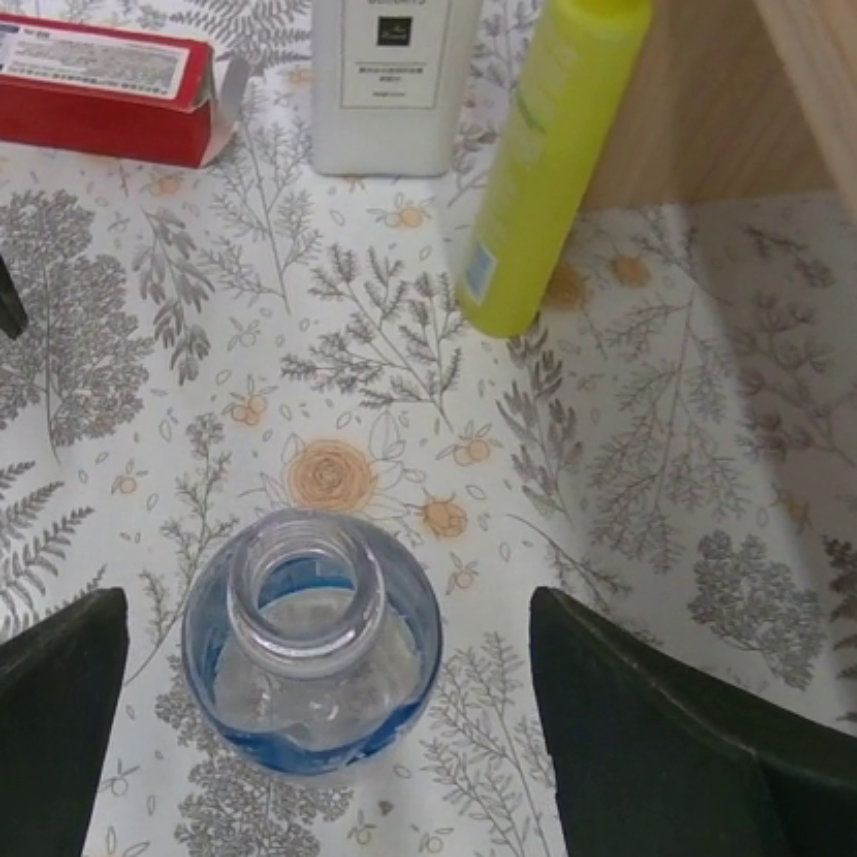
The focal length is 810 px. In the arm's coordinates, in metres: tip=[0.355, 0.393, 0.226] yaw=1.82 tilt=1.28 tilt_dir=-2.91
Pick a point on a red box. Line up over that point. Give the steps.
Red box: at (100, 91)
Where the gripper would land: (324, 622)
Error right in the picture ≈ -0.112 m
Error up in the picture ≈ 0.312 m
Picture right, in the arm's axes = (cos(yaw), sin(yaw)) = (cos(1.82), sin(1.82)) = (-0.247, 0.969)
Picture up, in the arm's axes = (-sin(yaw), cos(yaw)) = (-0.969, -0.247)
Move = error right × picture right + error up × picture up = -0.112 × (-0.247, 0.969) + 0.312 × (-0.969, -0.247) = (-0.275, -0.186) m
New position = tip + move = (0.355, 0.393) + (-0.275, -0.186) = (0.080, 0.207) m
Distance to move = √((-0.275)² + (-0.186)²) = 0.332 m
Lined up already (within 0.02 m)? 0.332 ≥ 0.02, so no
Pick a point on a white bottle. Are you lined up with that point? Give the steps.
White bottle: at (389, 56)
Where the gripper would land: (324, 622)
Error right in the picture ≈ 0.030 m
Error up in the picture ≈ 0.293 m
Picture right, in the arm's axes = (cos(yaw), sin(yaw)) = (cos(1.82), sin(1.82)) = (-0.247, 0.969)
Picture up, in the arm's axes = (-sin(yaw), cos(yaw)) = (-0.969, -0.247)
Move = error right × picture right + error up × picture up = 0.030 × (-0.247, 0.969) + 0.293 × (-0.969, -0.247) = (-0.291, -0.043) m
New position = tip + move = (0.355, 0.393) + (-0.291, -0.043) = (0.064, 0.350) m
Distance to move = √((-0.291)² + (-0.043)²) = 0.294 m
Lined up (within 0.02 m)? 0.294 ≥ 0.02, so no
